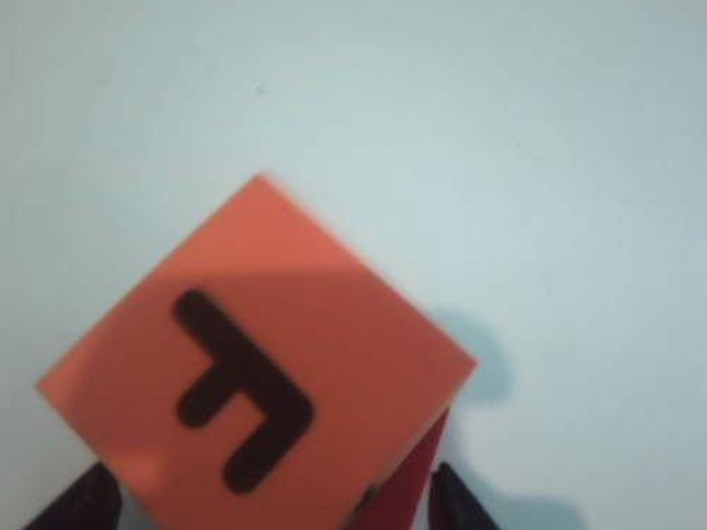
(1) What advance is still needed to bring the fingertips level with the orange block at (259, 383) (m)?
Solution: 0.010 meters.
